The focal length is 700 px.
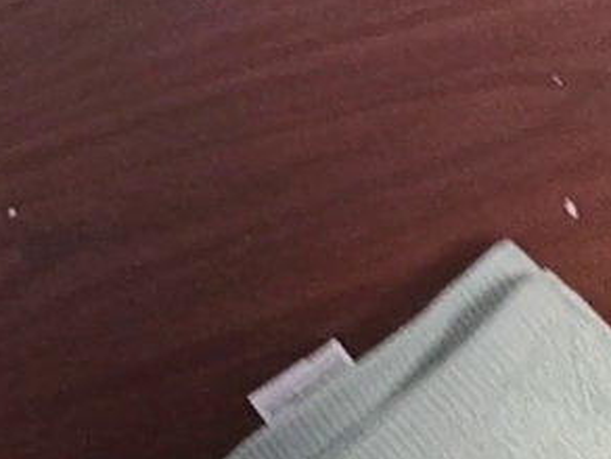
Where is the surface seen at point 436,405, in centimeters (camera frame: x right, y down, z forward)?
(3.6, 4.7, 18.4)

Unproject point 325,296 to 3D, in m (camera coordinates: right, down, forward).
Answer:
(0.006, 0.021, 0.220)

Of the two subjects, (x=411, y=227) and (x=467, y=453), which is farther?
(x=411, y=227)

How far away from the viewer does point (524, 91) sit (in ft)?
0.81

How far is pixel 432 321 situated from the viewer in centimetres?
19.8

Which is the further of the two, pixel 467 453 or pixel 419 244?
pixel 419 244

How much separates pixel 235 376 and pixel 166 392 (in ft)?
0.07

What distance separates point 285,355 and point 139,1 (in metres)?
0.17

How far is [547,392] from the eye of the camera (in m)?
0.18

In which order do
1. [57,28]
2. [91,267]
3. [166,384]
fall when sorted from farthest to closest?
[57,28]
[91,267]
[166,384]

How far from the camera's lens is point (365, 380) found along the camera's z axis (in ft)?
0.63

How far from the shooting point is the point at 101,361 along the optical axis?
21.9 centimetres

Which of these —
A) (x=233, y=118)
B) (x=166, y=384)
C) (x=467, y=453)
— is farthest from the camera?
(x=233, y=118)

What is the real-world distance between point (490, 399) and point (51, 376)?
139mm

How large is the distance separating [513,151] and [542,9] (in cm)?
7.1

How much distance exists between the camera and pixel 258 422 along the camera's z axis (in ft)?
0.68

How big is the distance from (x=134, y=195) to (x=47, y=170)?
0.04m

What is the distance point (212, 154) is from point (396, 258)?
0.251ft

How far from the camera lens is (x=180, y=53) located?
0.27 meters

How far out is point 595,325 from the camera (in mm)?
186

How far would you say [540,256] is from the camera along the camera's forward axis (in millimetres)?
217

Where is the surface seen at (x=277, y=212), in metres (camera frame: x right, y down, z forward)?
(-0.009, -0.006, 0.236)

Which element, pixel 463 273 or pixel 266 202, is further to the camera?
pixel 266 202
